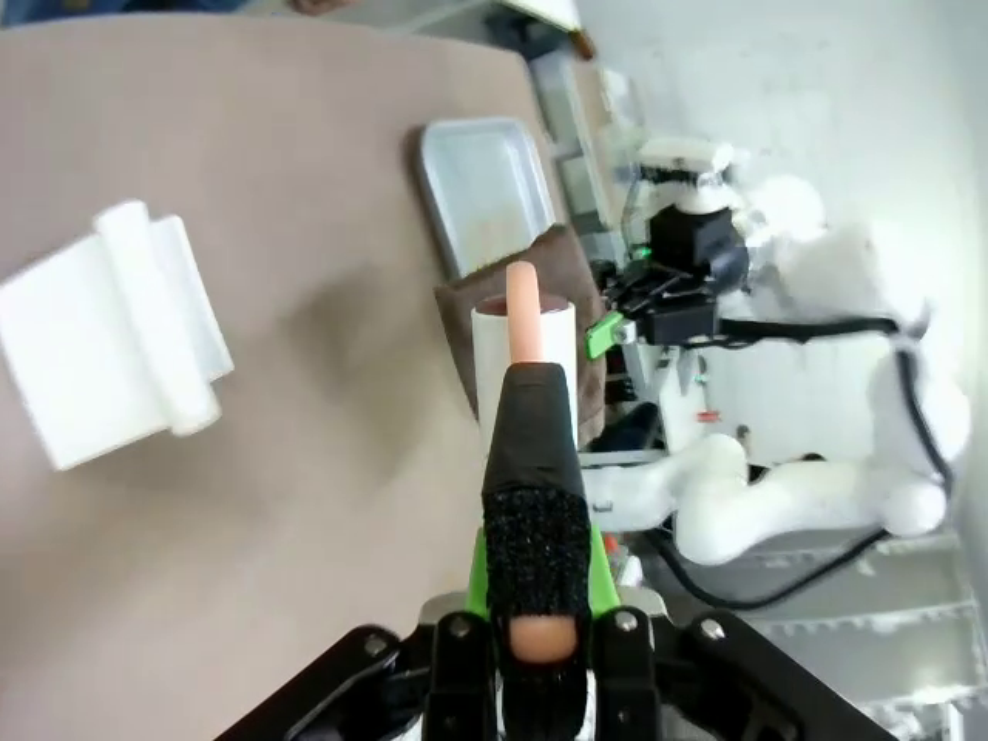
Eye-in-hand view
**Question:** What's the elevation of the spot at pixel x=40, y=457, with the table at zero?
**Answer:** 0 millimetres

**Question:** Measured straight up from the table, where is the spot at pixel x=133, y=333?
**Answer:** 78 millimetres

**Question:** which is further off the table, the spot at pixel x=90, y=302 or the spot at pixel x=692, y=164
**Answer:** the spot at pixel x=692, y=164

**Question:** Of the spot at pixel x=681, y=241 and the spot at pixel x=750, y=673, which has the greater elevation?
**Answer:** the spot at pixel x=750, y=673

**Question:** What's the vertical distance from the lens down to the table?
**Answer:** 323 millimetres

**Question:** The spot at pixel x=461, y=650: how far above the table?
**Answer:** 269 millimetres

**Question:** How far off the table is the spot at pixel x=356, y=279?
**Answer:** 0 millimetres

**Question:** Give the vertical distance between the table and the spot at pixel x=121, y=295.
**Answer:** 82 millimetres

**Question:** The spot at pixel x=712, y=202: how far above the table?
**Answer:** 290 millimetres

